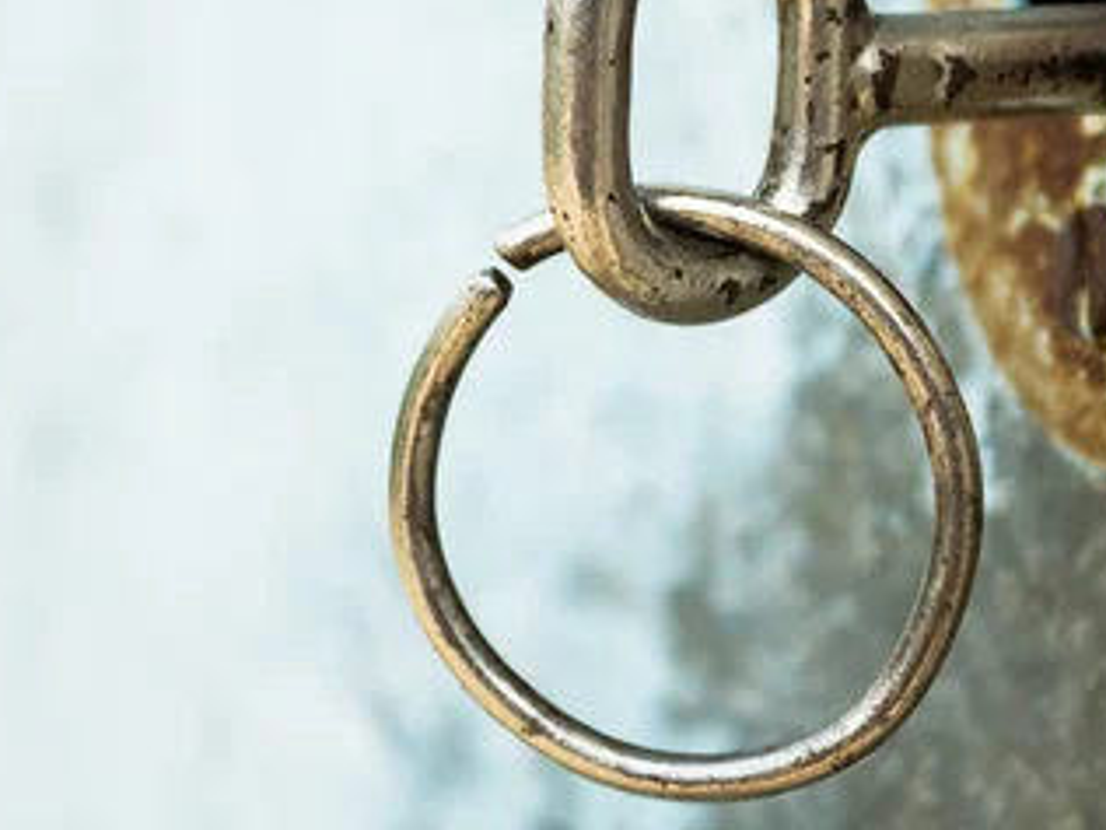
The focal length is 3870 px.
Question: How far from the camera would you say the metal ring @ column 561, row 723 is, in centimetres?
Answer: 18.3 centimetres

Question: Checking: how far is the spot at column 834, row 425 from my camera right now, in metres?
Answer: 0.251 metres

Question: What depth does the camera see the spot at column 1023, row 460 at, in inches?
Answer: 9.1 inches

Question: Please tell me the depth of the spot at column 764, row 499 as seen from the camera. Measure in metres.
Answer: 0.255 metres

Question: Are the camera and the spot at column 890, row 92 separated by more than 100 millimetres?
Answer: yes

